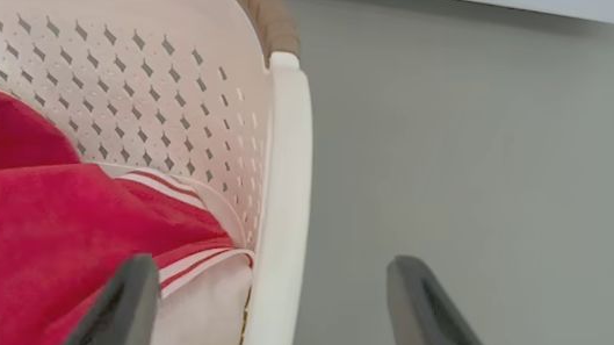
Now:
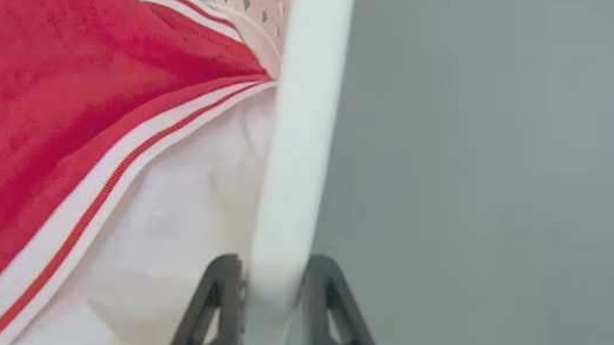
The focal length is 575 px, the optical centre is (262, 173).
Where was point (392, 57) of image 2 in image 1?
[331, 216]
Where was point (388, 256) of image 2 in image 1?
out of view
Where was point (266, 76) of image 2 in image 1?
[229, 240]
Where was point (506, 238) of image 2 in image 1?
out of view
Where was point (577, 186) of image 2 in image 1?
[497, 324]
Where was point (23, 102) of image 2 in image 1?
[12, 280]
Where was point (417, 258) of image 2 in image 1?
out of view
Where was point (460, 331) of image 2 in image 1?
out of view
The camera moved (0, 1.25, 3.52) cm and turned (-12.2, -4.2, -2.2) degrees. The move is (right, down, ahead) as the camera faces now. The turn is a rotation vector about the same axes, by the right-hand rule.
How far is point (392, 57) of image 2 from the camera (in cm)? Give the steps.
Same point in image 1: (331, 216)
Lens distortion: small
Corrected for the turn = (331, 216) rotated by (12.2, 4.2, 2.2) degrees = (376, 96)
Shift in y = 96 - 57 = 39 px
Pixels from centre = 96 - 173 = -77 px
Depth = (focal length × move down - pixels from centre × move ahead) / shift = (575 × 1.25 - (-77) × 3.52) / 39 = (718.75 - (-271.04)) / 39 = 989.79 / 39 = 25.4 cm
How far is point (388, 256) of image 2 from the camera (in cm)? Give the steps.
Same point in image 1: out of view, so can't triangulate
Estimated depth ≈ 22.7 cm
